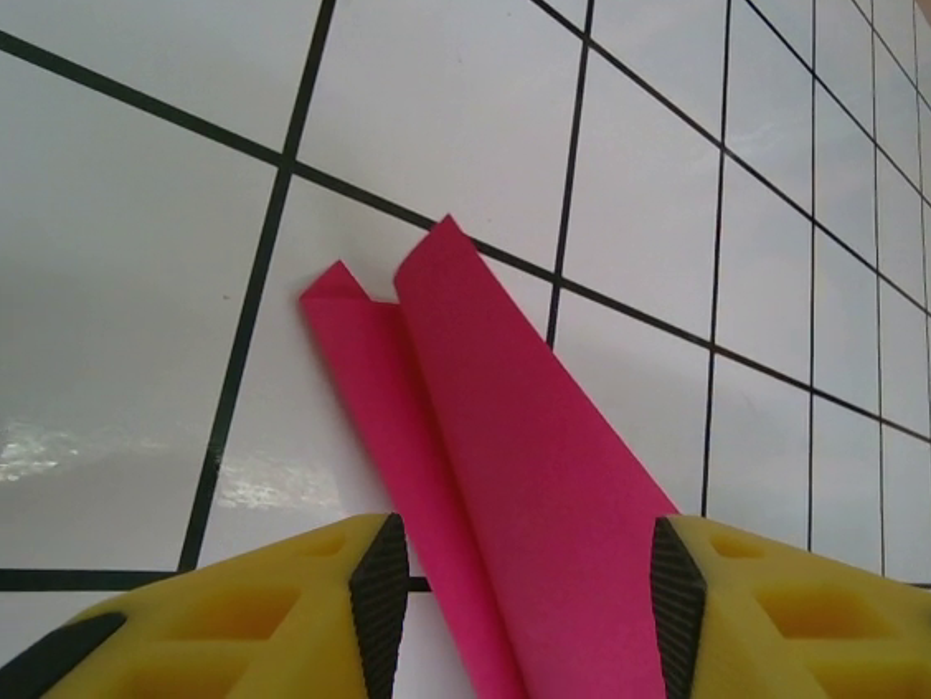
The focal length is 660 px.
how far the paper at 529,508 from gripper fingers
[cm] -> approx. 8.6cm
